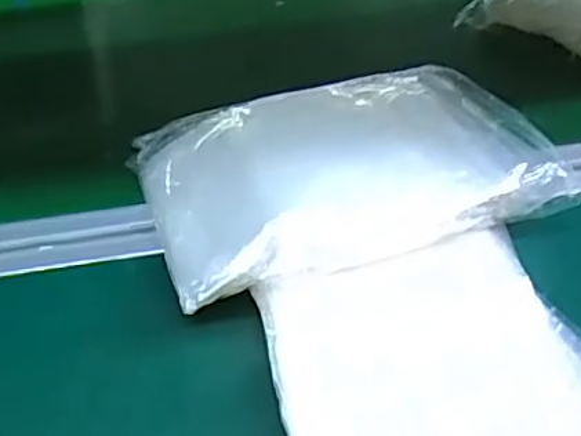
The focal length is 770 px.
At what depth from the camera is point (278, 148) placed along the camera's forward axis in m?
0.391

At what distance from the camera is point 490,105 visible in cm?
42.0

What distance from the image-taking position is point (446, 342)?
1.151 ft

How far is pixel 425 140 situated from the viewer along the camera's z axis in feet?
1.301

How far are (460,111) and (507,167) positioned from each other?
0.047 metres

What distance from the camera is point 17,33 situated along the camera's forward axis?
719 mm

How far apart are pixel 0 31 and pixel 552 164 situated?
541mm

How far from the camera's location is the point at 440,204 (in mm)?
371

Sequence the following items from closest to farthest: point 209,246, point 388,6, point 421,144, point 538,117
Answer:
point 209,246
point 421,144
point 538,117
point 388,6

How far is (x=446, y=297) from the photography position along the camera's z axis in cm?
36.5

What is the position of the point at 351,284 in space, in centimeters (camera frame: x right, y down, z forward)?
(2.9, 3.2, 36.8)

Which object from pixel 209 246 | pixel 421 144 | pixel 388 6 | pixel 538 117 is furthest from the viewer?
pixel 388 6

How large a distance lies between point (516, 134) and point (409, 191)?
7.1 centimetres

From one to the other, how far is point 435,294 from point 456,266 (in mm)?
18

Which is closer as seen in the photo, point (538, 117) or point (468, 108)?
point (468, 108)

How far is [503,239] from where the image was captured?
383 millimetres

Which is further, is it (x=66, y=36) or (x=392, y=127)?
(x=66, y=36)

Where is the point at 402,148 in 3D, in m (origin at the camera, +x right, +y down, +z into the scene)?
(0.056, -0.035, 0.393)

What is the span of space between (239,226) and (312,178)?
0.046 metres

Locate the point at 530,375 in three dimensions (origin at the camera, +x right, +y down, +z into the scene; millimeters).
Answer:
(102, 67, 335)

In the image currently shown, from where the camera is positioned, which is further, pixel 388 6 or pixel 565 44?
pixel 388 6

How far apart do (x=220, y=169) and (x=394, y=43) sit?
1.205 feet

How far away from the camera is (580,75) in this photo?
1.710ft
